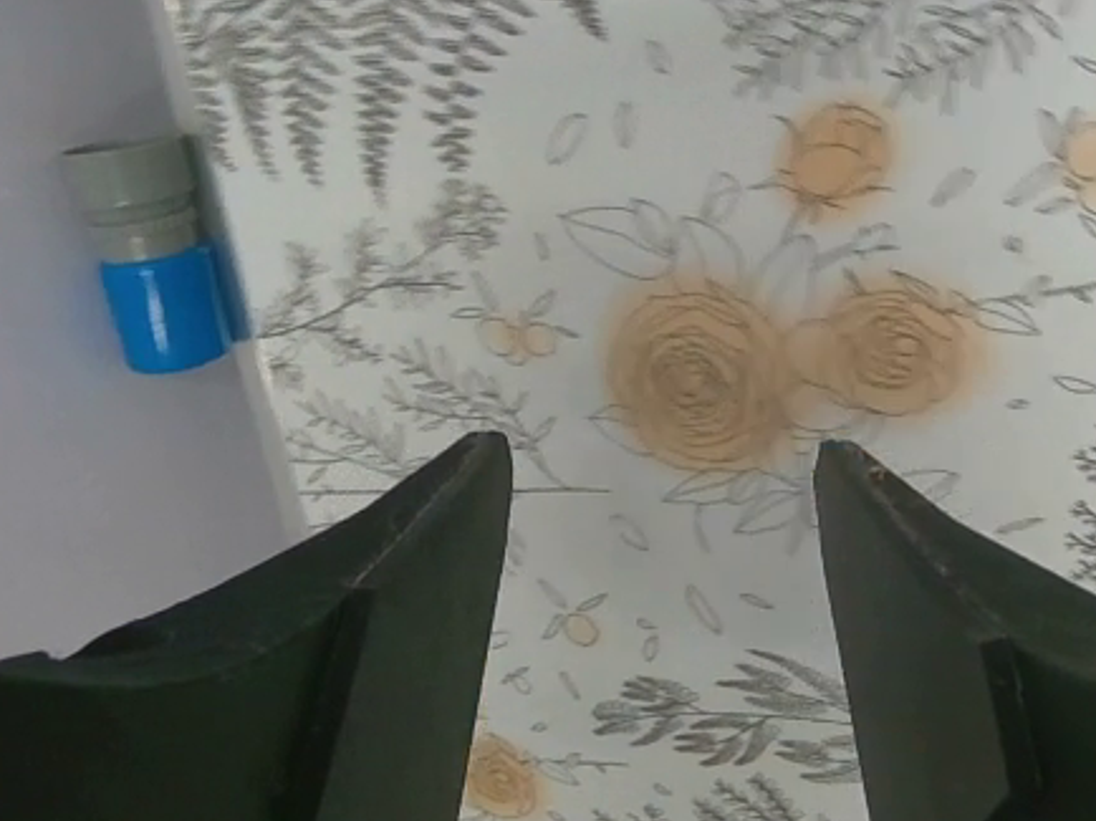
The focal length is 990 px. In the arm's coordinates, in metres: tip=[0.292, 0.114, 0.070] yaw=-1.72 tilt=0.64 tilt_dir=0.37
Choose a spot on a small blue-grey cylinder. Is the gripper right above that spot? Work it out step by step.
Small blue-grey cylinder: at (155, 253)
Going straight down, the gripper lands at: (766, 335)
Error right in the image ≈ -0.165 m
Error up in the image ≈ 0.001 m
Image right, in the arm's axes = (cos(yaw), sin(yaw)) = (cos(-1.72), sin(-1.72)) = (-0.149, -0.989)
Image up, in the arm's axes = (-sin(yaw), cos(yaw)) = (0.989, -0.149)
Move = error right × image right + error up × image up = -0.165 × (-0.149, -0.989) + 0.001 × (0.989, -0.149) = (0.026, 0.163) m
Goal = tip + move = (0.292, 0.114) + (0.026, 0.163) = (0.318, 0.277) m
Length of the move = √(0.026² + 0.163²) = 0.165 m
Lined up (within 0.02 m)? 0.165 ≥ 0.02, so no
